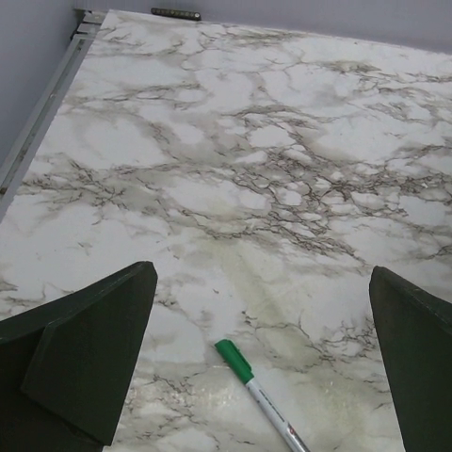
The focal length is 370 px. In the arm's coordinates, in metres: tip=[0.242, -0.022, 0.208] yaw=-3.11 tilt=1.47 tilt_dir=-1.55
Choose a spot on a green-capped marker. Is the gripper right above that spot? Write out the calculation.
Green-capped marker: pixel (257, 394)
Spot straight below the gripper: (240, 381)
Offset right in the picture ≈ 0.015 m
Offset up in the picture ≈ -0.009 m
Picture right, in the arm's axes = (cos(yaw), sin(yaw)) = (cos(-3.11), sin(-3.11)) = (-1.000, -0.032)
Picture up, in the arm's axes = (-sin(yaw), cos(yaw)) = (0.032, -1.000)
Move = offset right × picture right + offset up × picture up = 0.015 × (-1.000, -0.032) + (-0.009) × (0.032, -1.000) = (-0.015, 0.009) m
New position = tip + move = (0.242, -0.022) + (-0.015, 0.009) = (0.227, -0.013) m
Distance to move = √((-0.015)² + 0.009²) = 0.017 m
Lined up (within 0.02 m)? 0.017 < 0.02, so yes
